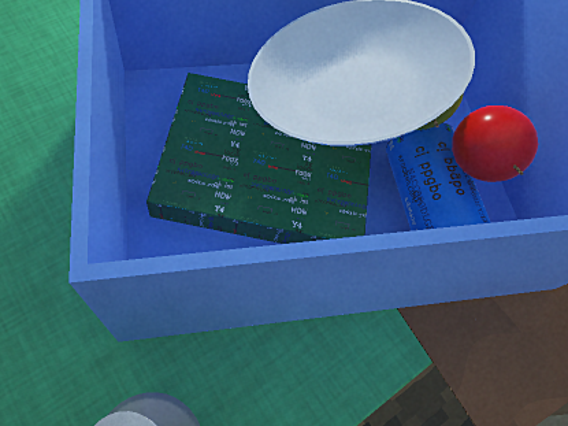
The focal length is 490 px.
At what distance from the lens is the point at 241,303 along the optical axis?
0.361 meters

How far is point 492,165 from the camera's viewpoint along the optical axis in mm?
414

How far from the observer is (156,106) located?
0.514 m

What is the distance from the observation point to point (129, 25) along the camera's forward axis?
0.470m

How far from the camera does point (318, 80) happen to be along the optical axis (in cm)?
42.6

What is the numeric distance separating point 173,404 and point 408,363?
0.800 ft

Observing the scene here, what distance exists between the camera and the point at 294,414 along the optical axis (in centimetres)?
41.6

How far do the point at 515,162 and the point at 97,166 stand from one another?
1.059ft

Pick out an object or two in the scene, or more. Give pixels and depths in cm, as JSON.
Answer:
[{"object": "box", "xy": [255, 173], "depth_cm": 45.7}, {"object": "can", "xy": [434, 181], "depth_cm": 44.7}, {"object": "bowl", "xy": [362, 71], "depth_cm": 42.1}]

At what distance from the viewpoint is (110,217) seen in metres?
0.358

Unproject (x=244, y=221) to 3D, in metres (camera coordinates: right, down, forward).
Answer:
(-0.036, 0.007, 0.436)

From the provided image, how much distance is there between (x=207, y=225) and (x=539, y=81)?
32.8cm

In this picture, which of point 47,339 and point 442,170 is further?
point 442,170

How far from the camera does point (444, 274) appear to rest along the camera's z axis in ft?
1.230

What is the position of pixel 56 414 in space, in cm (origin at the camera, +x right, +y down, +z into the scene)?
(-17.9, 15.7, 38.9)

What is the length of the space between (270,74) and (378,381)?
275mm
